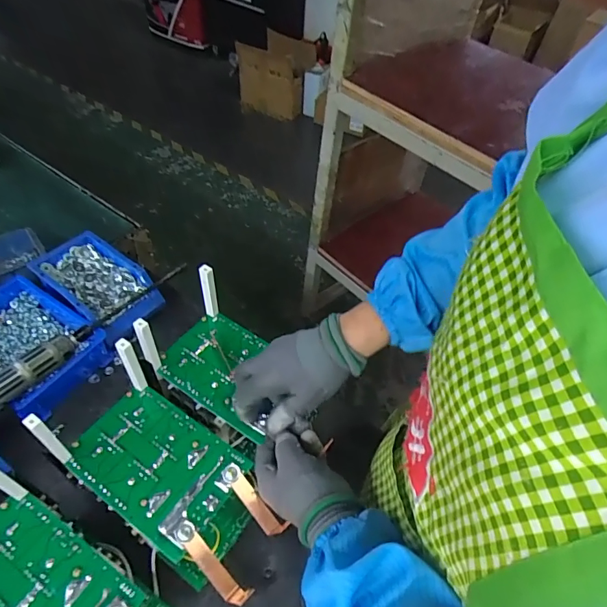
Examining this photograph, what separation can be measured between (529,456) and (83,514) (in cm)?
53.1

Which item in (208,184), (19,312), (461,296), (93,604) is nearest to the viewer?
(461,296)

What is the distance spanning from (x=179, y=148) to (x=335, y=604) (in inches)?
87.82

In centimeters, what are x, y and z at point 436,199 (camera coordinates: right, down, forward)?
(45.1, -35.4, 149.3)

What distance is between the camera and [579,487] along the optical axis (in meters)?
0.158

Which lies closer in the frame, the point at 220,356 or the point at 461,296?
the point at 461,296

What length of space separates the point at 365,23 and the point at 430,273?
0.683 m

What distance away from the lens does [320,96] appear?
224.5cm

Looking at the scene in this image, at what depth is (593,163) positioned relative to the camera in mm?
207

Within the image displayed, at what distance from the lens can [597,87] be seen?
0.230 meters

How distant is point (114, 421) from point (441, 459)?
36.2 centimetres

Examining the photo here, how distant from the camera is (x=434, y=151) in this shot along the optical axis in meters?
0.830

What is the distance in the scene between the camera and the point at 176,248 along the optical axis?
5.915ft

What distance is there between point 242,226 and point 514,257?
5.899ft

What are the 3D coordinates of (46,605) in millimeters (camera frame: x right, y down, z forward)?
(-215, 252, 367)

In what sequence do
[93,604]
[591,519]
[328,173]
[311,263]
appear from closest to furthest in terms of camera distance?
[591,519] → [93,604] → [328,173] → [311,263]

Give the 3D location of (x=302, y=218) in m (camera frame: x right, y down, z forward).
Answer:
(-0.004, -0.380, 1.957)

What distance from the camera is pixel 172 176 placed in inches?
82.34

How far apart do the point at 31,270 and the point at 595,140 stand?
729 millimetres

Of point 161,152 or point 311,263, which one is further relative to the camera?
point 161,152

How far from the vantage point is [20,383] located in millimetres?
542

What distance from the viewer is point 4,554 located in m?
0.388

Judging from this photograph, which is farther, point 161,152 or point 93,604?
point 161,152
